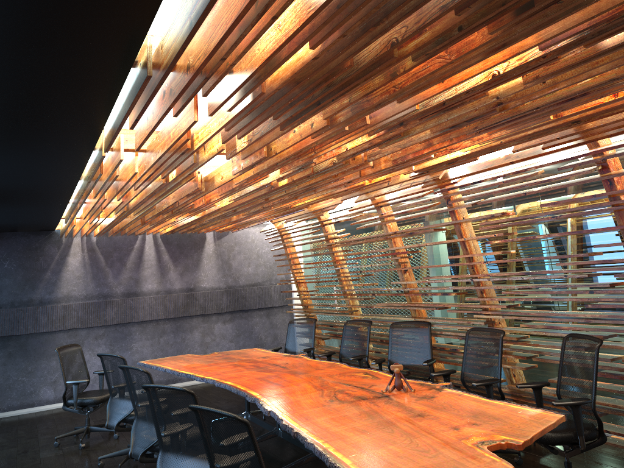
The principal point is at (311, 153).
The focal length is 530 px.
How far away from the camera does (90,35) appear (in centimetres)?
241

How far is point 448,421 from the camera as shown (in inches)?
149

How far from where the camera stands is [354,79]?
9.41ft

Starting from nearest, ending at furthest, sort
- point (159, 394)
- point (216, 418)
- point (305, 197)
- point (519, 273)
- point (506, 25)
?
1. point (506, 25)
2. point (216, 418)
3. point (159, 394)
4. point (519, 273)
5. point (305, 197)

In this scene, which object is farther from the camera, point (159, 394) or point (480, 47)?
point (159, 394)

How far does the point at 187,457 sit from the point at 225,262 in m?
7.43

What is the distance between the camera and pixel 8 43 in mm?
2430

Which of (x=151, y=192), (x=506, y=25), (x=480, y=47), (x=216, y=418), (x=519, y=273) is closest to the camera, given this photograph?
(x=506, y=25)

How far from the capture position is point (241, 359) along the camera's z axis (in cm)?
753

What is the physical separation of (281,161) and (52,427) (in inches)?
244

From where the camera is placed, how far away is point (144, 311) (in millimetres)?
10254

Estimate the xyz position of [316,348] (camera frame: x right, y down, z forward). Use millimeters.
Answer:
(86, 3661, 10032)

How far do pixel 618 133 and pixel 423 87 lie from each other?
6.67ft

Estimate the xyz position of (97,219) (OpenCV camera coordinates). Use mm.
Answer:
(-3101, 953, 7738)

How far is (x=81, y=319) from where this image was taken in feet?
31.9

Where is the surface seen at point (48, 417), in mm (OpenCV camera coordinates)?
(-4257, 4253, 8633)

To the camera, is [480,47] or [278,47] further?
[480,47]

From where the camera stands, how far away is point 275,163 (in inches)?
190

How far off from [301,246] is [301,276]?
8.47 feet

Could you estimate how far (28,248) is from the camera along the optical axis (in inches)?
379

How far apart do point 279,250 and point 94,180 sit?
7162mm

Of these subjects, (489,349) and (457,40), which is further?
(489,349)

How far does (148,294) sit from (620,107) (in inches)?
354
